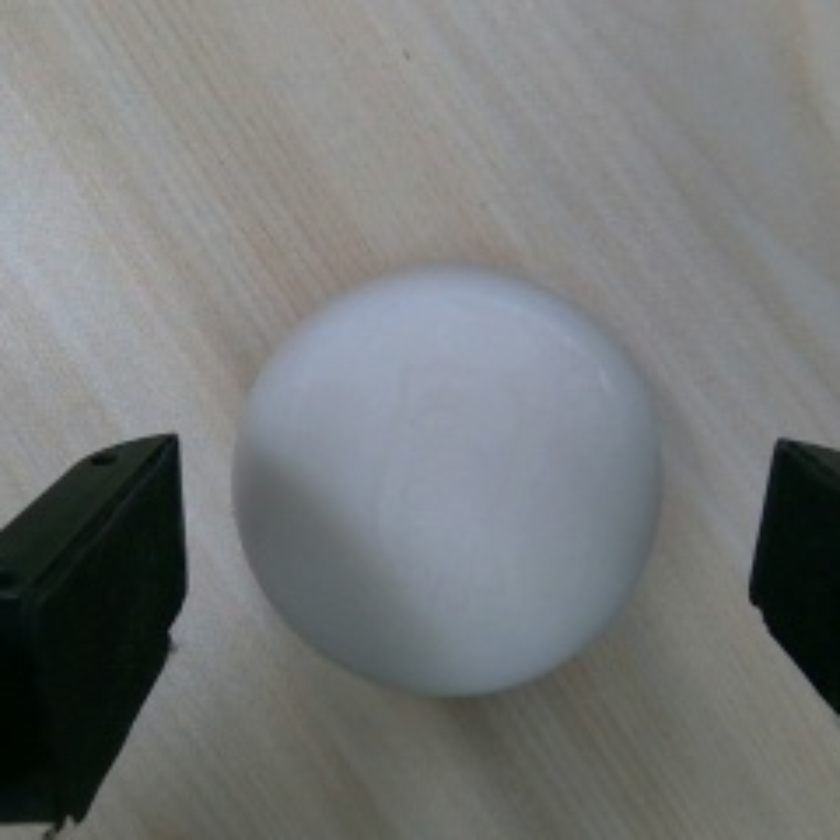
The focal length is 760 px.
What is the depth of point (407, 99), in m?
0.140
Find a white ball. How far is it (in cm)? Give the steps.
Position in the image: (449, 442)
Edge pixels: (448, 271), (448, 694)
Size in the image = 694 − 271 = 423 px
Real size ≈ 6.2 cm
Depth = focal length × real size ÷ size in the image = 760 × 6.2 ÷ 423 = 11.1 cm
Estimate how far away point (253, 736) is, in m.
0.148
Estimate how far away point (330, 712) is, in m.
0.148
